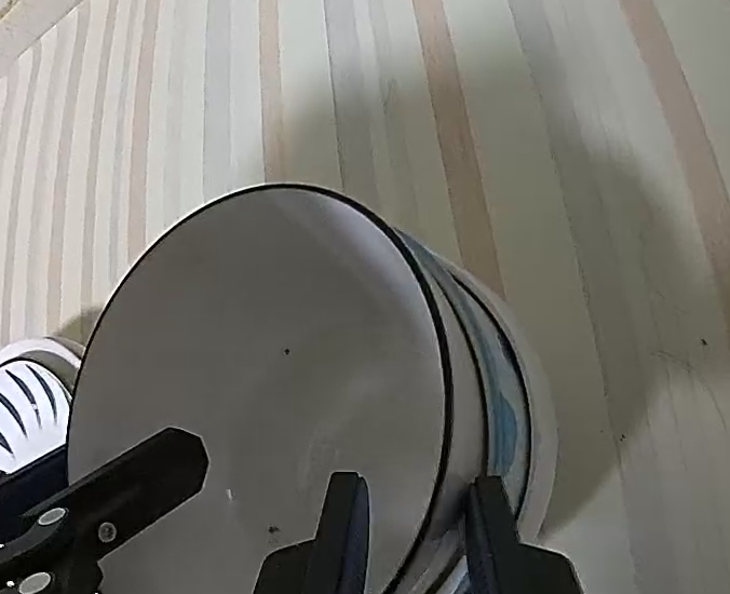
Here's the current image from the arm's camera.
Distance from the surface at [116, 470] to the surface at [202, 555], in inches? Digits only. 1.7
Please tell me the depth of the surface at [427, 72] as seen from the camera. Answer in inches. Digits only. 10.3
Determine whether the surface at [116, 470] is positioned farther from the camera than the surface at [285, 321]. No
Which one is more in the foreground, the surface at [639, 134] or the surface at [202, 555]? surface at [202, 555]
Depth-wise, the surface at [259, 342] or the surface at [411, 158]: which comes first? surface at [259, 342]
